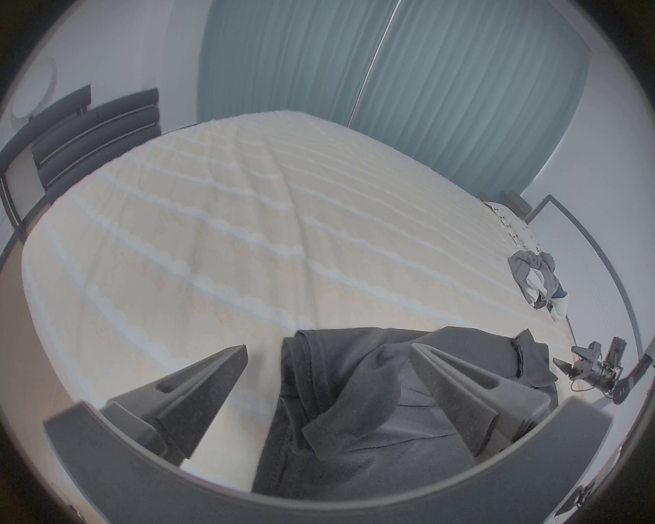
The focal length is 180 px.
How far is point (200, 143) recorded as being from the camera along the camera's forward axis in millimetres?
333

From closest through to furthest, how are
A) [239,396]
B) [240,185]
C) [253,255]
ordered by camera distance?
[239,396] < [253,255] < [240,185]

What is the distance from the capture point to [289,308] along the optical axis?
0.554 ft

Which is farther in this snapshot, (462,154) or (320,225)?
(462,154)

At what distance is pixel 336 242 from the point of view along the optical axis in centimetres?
24.6

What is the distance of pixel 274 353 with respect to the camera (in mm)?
139

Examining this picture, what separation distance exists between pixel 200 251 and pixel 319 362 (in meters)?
0.169

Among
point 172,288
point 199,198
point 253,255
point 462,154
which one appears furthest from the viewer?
point 462,154

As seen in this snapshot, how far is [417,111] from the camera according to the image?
1009mm

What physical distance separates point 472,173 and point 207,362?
76.94 inches

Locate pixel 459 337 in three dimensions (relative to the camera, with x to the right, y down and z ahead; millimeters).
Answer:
(172, 98, 188)

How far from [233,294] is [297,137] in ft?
1.876

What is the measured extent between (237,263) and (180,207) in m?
0.134

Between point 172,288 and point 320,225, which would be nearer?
point 172,288

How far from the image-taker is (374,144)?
840 millimetres

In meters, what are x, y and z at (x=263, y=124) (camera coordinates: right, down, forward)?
(-0.234, -0.511, 0.536)

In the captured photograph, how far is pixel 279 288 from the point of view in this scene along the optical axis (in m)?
0.179

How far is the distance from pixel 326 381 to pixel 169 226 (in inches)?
9.75

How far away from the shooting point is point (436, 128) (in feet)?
3.448

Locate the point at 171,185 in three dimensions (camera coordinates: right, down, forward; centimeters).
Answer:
(-25.9, -12.9, 22.1)

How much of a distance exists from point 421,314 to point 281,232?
214mm

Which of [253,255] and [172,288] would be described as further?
[253,255]

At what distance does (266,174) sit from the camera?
305mm
